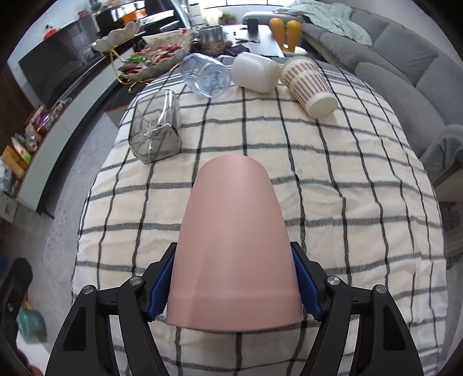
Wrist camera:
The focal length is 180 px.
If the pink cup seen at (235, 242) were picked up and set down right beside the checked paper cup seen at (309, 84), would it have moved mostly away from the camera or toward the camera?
Away from the camera
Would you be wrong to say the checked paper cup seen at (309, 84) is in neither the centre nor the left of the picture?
No
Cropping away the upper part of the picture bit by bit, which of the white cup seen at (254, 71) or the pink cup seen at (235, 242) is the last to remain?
The pink cup
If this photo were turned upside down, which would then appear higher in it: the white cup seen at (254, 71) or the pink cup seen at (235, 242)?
The pink cup
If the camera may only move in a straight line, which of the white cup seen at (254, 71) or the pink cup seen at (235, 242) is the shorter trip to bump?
The pink cup
